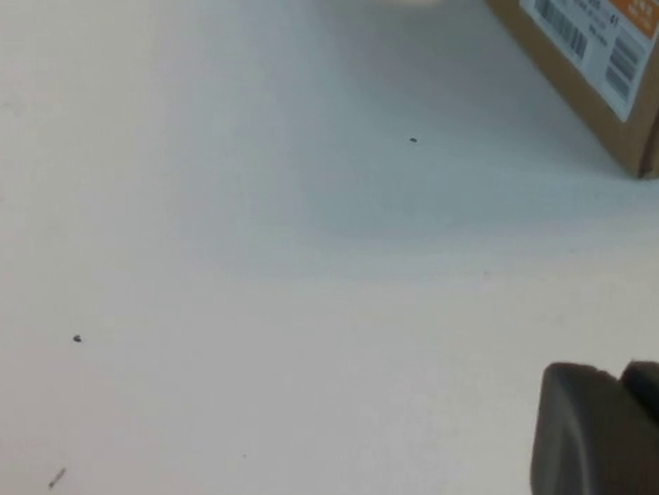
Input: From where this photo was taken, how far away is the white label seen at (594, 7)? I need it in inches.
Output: 13.9
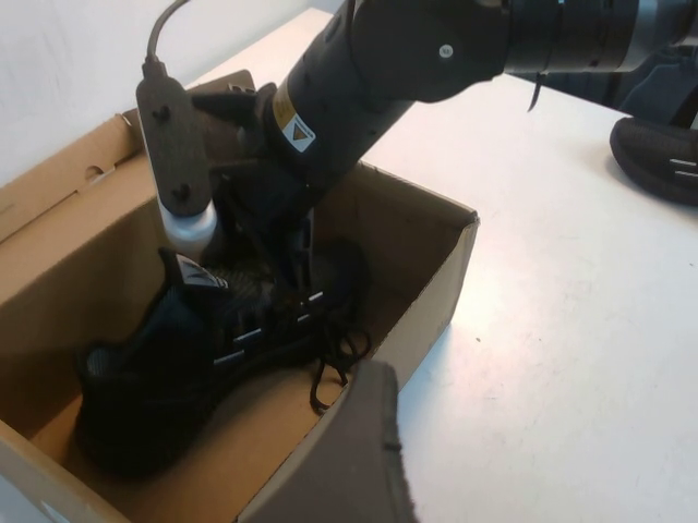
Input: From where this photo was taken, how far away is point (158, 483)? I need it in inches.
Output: 18.4
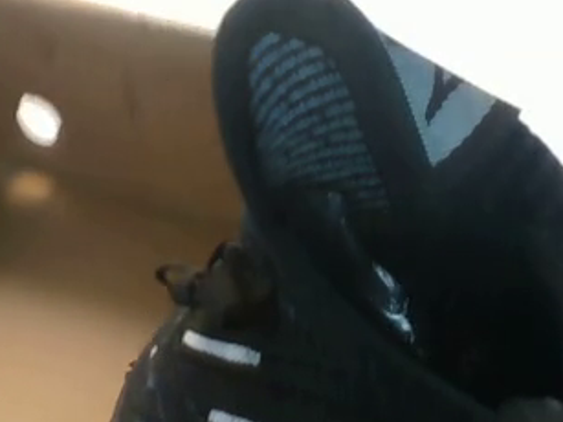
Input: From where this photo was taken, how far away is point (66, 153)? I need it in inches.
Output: 23.0
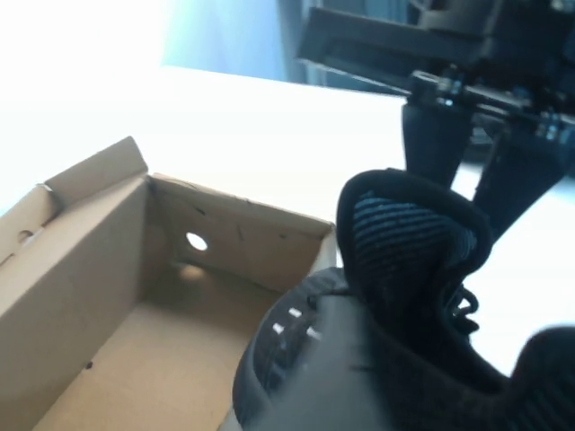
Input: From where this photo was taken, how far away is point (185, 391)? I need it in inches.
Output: 20.4
